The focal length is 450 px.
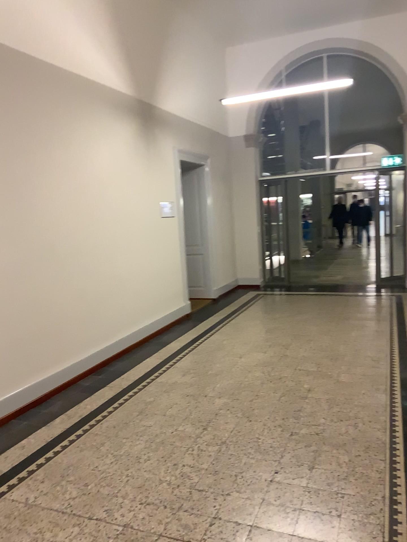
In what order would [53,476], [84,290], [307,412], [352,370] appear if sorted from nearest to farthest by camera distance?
[53,476] → [307,412] → [352,370] → [84,290]

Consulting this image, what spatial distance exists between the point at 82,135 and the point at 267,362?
2.93 meters

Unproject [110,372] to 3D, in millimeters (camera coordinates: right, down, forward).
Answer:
(-918, 1071, 4473)

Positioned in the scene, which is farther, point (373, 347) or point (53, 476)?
point (373, 347)

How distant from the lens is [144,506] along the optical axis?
2.39 meters

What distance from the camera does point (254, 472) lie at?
8.65 feet

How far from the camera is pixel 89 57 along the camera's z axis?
4.63 meters

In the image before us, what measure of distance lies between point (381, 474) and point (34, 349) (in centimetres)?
282

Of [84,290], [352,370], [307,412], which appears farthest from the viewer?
[84,290]

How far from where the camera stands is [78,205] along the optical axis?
14.6 feet

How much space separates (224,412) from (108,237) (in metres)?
2.36

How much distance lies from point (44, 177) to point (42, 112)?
1.90 ft

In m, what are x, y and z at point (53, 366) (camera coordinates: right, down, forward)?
(-1.35, 0.91, 4.05)

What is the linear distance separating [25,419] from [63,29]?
11.5 feet

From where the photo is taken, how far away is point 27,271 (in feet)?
12.4

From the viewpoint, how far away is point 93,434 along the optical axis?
3213mm

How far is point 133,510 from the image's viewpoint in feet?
7.76

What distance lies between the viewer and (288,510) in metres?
2.29

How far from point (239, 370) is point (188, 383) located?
21.4 inches

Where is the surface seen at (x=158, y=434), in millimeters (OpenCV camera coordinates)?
(-307, 1191, 3166)

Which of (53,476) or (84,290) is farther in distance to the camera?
(84,290)

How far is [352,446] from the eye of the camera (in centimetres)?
285
